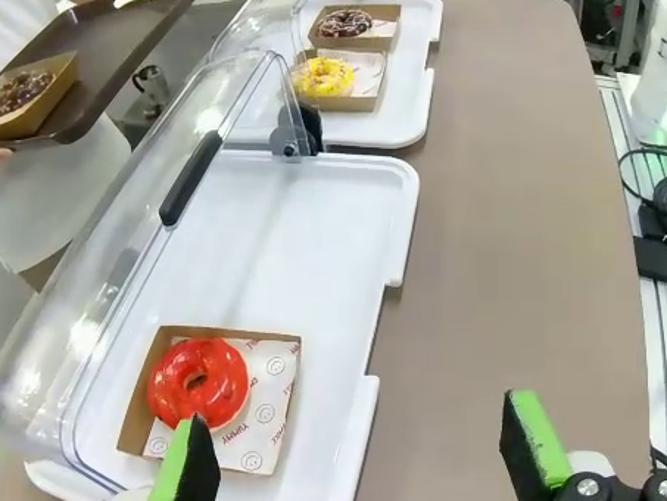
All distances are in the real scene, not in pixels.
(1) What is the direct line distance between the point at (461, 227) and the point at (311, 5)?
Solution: 60.2 centimeters
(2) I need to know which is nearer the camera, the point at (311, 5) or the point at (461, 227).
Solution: The point at (461, 227)
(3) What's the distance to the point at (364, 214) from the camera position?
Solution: 59.1 centimeters
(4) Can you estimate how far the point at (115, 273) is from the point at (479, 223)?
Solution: 39.1 centimeters
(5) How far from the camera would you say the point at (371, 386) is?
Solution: 43.5 centimeters
